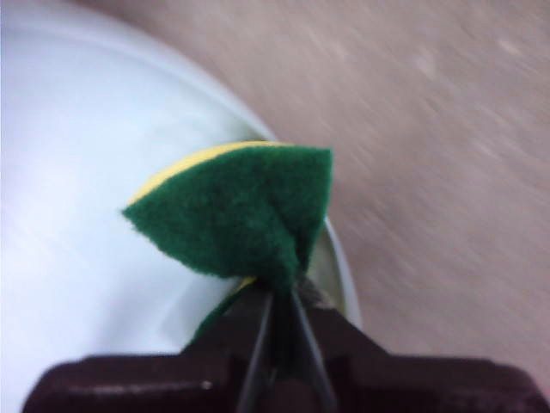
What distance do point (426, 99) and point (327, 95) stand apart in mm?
83

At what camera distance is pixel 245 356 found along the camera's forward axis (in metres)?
0.08

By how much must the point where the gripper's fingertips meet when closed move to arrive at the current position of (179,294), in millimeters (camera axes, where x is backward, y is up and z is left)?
(-104, -29, 63)

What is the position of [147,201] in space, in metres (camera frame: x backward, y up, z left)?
(-0.126, 0.001, 0.043)

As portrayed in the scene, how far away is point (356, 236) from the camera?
270 millimetres

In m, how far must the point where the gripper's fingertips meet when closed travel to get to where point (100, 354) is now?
0.15

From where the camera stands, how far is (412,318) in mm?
266

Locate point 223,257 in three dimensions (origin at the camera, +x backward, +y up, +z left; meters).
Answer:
(-0.126, -0.017, 0.019)

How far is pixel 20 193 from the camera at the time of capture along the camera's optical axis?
0.23 metres

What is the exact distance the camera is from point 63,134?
0.804 feet

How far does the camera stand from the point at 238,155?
0.12m

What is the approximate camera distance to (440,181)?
297mm

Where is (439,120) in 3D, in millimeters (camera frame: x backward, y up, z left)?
(-310, 68, -126)

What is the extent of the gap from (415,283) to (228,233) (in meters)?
0.19

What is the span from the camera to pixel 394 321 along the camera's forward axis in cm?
26.2

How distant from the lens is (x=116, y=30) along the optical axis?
26.0 cm

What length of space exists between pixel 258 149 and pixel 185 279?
0.14m

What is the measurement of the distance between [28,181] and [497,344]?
0.33 m

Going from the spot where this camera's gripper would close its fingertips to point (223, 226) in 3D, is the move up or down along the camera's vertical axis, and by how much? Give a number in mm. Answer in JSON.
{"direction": "up", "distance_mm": 19}

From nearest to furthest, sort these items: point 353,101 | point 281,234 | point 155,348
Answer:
point 281,234, point 155,348, point 353,101

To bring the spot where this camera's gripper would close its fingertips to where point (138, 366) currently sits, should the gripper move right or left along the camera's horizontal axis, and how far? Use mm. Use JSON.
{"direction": "left", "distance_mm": 20}

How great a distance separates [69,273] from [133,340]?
0.05 metres

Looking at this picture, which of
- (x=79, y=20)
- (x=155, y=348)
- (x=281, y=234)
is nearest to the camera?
(x=281, y=234)

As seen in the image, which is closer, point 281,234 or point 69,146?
point 281,234

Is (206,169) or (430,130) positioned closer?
(206,169)

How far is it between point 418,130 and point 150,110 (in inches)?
7.86

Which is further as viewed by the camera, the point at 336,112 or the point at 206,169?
the point at 336,112
